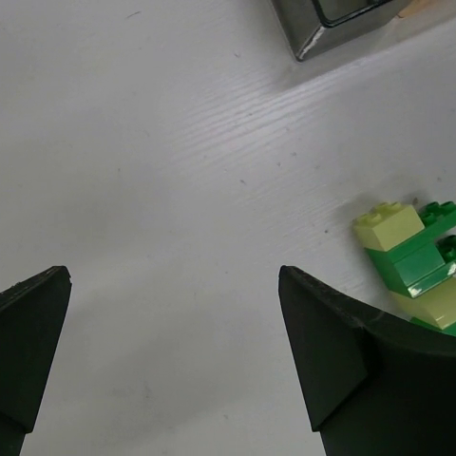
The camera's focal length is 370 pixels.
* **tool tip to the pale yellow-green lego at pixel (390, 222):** 18 centimetres.
